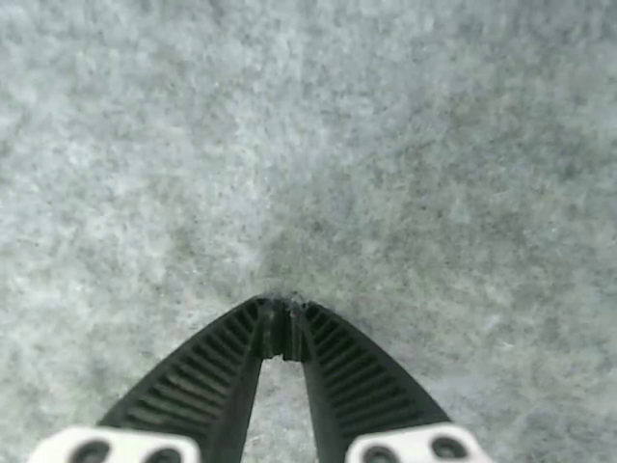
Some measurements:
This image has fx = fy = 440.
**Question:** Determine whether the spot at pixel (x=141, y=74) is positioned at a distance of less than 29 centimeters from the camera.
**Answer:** yes

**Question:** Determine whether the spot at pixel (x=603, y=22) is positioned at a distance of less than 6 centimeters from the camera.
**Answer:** no

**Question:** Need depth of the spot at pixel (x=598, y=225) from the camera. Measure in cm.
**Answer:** The spot at pixel (x=598, y=225) sits 13.9 centimeters from the camera.

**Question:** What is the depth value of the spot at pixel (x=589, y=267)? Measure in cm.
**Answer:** From where the picture was taken, the spot at pixel (x=589, y=267) is about 14.0 centimeters away.

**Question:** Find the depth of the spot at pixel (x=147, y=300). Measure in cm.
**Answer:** Measured from the camera, the spot at pixel (x=147, y=300) is 13.5 centimeters away.

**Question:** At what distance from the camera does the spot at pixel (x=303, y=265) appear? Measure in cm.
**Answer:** Looking through the camera, the spot at pixel (x=303, y=265) is about 13.3 centimeters away.

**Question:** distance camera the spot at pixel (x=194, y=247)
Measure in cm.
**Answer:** In camera coordinates, the spot at pixel (x=194, y=247) has a depth of 13.3 centimeters.

